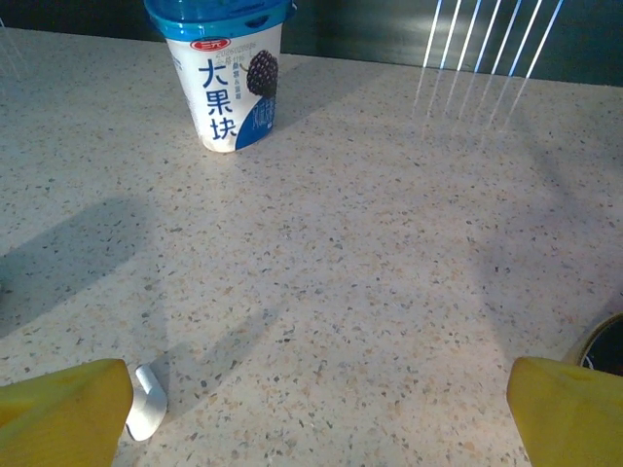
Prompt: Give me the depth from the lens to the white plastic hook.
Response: approx. 154 mm

